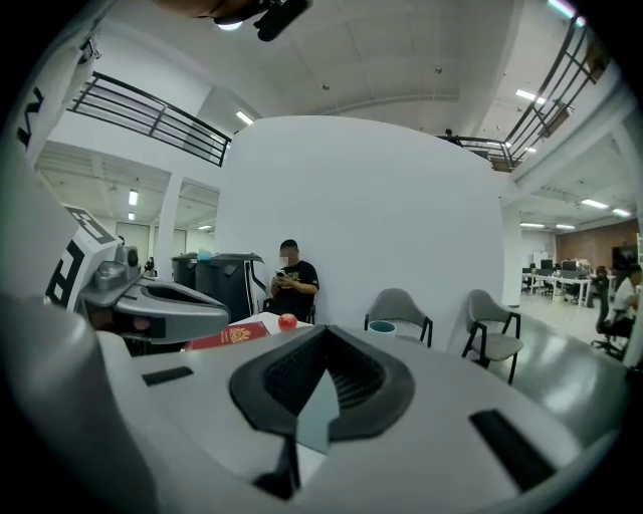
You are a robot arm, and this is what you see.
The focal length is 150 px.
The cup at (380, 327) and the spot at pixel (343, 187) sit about five feet from each other.
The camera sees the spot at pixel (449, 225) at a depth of four feet.
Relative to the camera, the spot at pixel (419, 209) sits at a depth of four feet.
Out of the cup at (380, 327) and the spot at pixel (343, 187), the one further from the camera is the spot at pixel (343, 187).
